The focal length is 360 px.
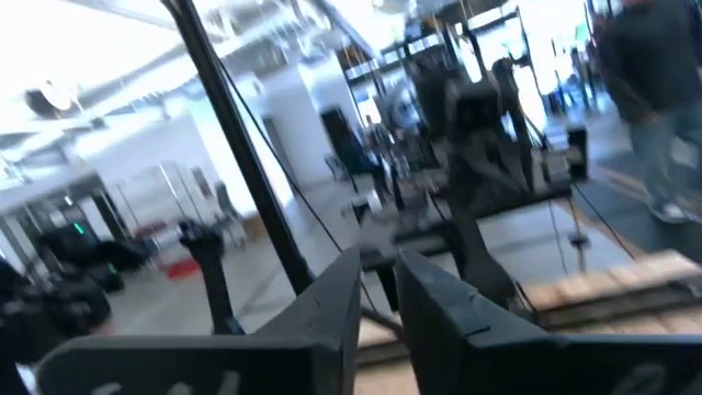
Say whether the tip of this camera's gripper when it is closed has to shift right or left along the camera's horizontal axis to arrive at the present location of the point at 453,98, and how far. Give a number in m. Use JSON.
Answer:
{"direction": "right", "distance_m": 0.091}

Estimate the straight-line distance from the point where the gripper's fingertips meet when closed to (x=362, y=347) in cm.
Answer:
80.8

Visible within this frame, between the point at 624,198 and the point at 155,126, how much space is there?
5.331 meters

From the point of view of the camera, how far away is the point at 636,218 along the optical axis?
8.231 feet

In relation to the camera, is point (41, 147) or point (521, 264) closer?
point (521, 264)

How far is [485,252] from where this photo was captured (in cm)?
69.4

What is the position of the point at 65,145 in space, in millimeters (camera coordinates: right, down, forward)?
(-3688, -714, 4577)

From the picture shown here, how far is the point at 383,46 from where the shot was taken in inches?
182.72

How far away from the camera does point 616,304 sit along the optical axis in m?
0.681

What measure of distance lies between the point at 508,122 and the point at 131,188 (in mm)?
5484

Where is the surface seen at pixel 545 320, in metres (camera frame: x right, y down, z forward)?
(0.396, 0.242, 0.707)

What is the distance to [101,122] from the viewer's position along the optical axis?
4.655 m

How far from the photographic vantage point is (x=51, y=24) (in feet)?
11.050

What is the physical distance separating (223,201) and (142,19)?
2452mm

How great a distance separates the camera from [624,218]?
100.71 inches

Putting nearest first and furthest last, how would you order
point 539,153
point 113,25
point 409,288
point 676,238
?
point 409,288 < point 539,153 < point 676,238 < point 113,25

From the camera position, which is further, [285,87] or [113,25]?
[285,87]

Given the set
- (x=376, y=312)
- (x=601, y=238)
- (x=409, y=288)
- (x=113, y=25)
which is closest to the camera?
(x=409, y=288)

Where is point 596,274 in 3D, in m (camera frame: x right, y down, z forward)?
(0.560, 0.169, 0.795)

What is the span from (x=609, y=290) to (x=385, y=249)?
63.0 centimetres

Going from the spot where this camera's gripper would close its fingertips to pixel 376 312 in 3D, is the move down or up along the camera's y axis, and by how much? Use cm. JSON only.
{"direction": "down", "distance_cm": 21.9}

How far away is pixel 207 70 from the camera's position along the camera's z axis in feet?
2.123

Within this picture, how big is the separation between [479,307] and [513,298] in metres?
0.716

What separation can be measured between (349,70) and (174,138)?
2584 mm

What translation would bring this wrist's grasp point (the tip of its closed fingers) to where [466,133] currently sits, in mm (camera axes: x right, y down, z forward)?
(103, -83, 230)

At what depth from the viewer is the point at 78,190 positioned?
4507mm
